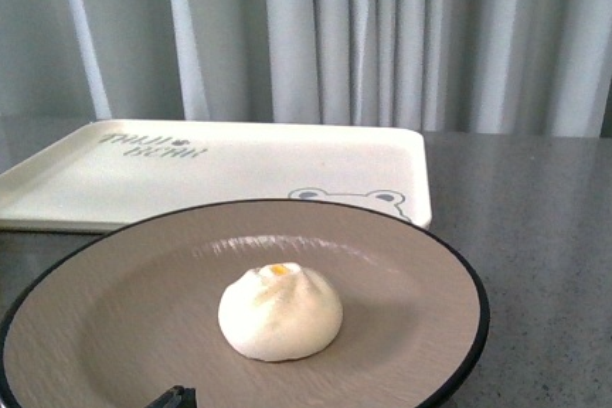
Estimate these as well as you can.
- How wide does the cream-white bun at pixel <281, 312> measure in centimetres?
- 5.9 centimeters
- Estimate the distance between the camera and the cream-white bun at pixel <281, 312>. In centimetres, please.
- 25.5 centimeters
- What's the camera depth reading for the plate at pixel <115, 327> in centimetres?
- 27.8 centimeters
